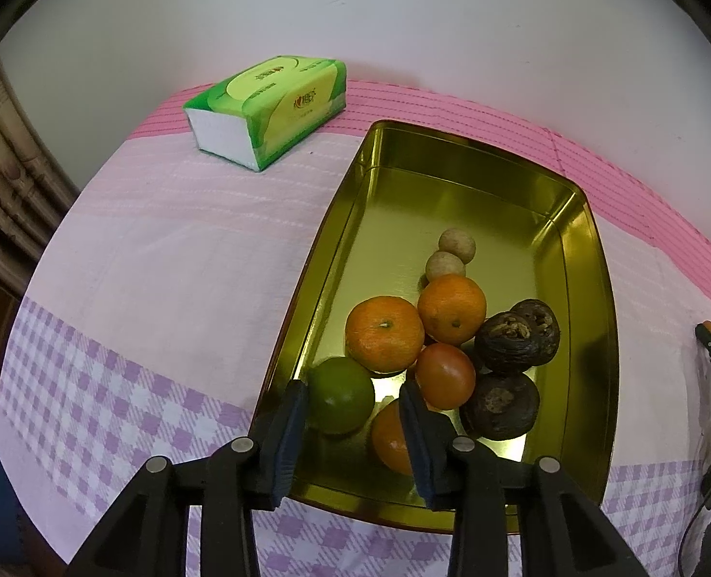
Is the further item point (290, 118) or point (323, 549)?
point (290, 118)

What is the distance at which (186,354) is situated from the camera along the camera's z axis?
162 mm

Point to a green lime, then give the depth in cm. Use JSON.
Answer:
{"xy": [342, 395], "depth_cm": 12.5}

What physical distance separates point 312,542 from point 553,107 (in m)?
0.50

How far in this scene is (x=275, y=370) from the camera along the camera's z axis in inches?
4.56

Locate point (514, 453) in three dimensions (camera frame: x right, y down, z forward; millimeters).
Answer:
(96, 96, 139)

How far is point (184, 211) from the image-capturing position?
8.56 inches

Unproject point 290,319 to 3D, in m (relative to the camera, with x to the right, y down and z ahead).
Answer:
(-0.027, 0.013, 0.124)

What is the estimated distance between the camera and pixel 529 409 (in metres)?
0.12

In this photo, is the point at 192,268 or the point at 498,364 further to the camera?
the point at 192,268

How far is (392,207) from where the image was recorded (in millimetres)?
216

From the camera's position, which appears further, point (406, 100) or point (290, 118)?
point (406, 100)

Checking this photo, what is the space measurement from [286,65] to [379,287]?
0.23 meters

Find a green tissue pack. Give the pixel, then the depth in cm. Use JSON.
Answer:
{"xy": [268, 110], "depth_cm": 19.9}

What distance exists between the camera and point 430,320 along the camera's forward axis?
0.15 m

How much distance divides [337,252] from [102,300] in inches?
7.76

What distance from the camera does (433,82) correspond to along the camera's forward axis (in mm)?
312

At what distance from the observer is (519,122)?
0.986ft

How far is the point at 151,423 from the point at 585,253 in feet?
1.04

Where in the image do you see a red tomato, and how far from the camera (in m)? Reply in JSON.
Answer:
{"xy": [444, 375], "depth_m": 0.133}

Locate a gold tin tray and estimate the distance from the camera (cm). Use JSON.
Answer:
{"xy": [592, 293], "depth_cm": 15.5}
